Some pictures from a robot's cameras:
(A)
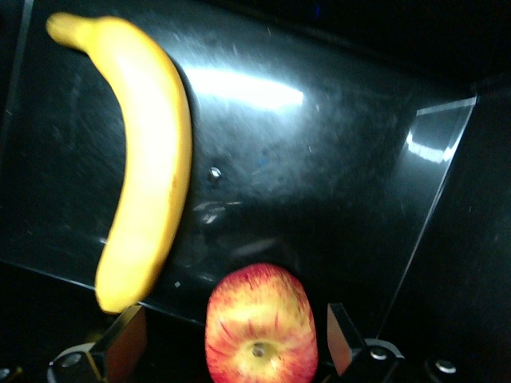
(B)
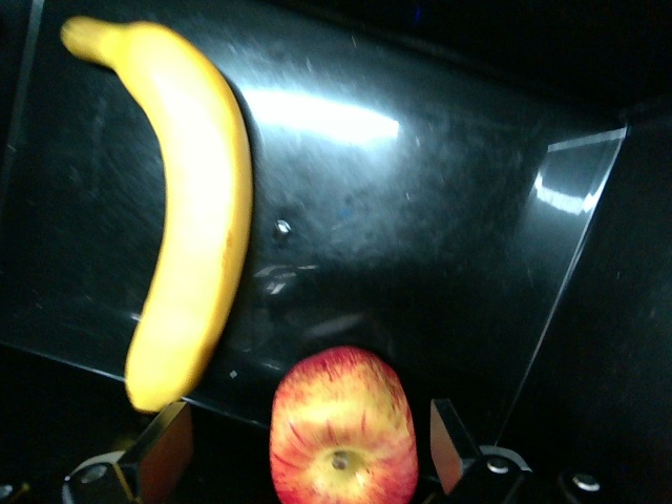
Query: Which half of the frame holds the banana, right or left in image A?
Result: left
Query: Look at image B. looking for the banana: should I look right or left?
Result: left
